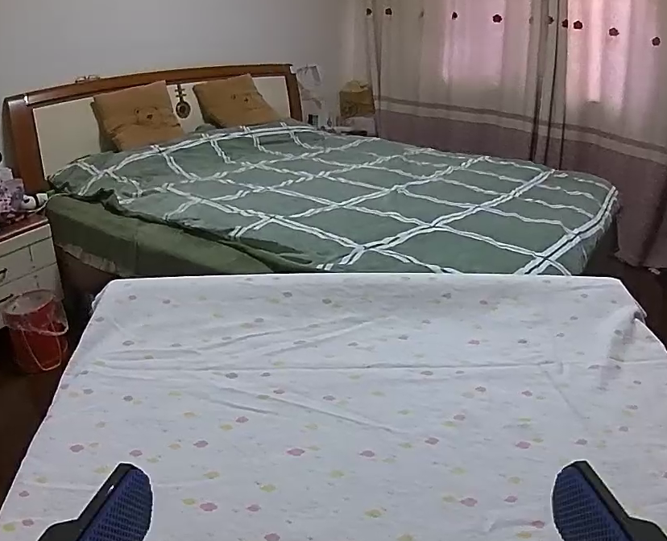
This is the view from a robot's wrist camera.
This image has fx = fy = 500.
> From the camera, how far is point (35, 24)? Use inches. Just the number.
73.6
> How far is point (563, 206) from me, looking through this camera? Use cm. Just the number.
165.8
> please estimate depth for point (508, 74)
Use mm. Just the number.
3006
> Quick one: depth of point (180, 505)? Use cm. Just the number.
28.7
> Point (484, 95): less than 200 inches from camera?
yes
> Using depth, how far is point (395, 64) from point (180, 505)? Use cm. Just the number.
364.6
